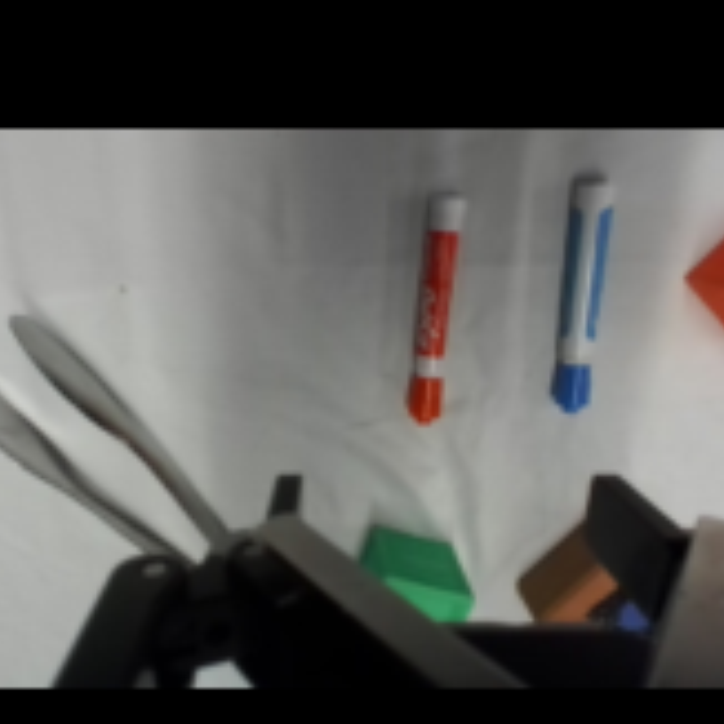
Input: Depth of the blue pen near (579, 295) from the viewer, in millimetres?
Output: 301 mm from the camera.
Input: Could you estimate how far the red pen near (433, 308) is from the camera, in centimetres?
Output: 29.4 cm from the camera.
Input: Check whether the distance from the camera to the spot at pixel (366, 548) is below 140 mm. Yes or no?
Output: No.
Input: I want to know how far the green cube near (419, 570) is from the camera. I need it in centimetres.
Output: The camera is 30.7 cm from the green cube near (419, 570).
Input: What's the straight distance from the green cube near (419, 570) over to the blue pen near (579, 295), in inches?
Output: About 7.1 in.
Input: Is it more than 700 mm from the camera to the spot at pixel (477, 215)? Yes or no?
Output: No.
